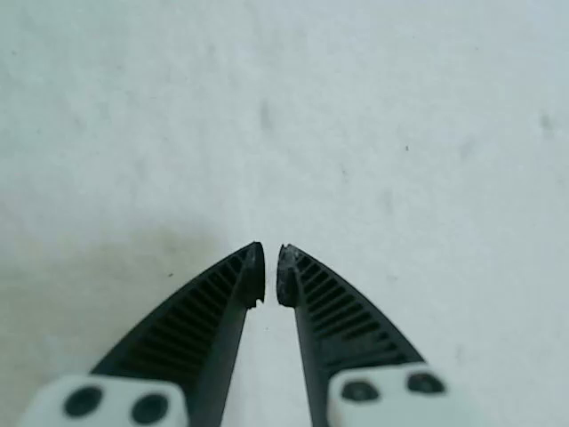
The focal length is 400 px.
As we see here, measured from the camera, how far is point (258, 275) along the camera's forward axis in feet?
0.408

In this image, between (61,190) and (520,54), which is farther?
(520,54)

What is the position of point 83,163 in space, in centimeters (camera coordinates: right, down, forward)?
(-6.6, -1.5, 13.7)

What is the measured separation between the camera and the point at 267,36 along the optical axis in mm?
167

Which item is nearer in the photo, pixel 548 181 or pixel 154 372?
pixel 154 372

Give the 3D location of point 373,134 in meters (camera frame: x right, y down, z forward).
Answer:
(0.041, -0.032, 0.177)

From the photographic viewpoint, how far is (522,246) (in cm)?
19.6

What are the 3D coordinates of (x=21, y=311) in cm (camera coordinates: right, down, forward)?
(-8.0, 3.3, 12.5)

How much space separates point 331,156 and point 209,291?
8.4 centimetres

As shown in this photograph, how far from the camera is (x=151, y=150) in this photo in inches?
5.72

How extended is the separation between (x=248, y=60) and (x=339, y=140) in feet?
0.162

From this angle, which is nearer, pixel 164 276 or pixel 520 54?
pixel 164 276

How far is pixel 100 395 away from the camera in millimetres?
73

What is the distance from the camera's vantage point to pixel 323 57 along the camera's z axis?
6.87 inches

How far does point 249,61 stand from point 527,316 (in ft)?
0.563

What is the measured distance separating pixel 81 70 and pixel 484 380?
0.671ft

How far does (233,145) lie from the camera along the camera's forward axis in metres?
0.156

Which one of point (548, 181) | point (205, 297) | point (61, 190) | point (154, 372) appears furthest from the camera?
point (548, 181)

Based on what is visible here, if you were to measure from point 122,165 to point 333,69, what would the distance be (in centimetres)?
9.7

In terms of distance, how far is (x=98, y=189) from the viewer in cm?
13.8

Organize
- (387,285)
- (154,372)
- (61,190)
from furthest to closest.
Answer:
(387,285)
(61,190)
(154,372)

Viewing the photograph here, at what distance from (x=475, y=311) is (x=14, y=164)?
0.190 metres

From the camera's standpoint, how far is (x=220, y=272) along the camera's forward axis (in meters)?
0.118
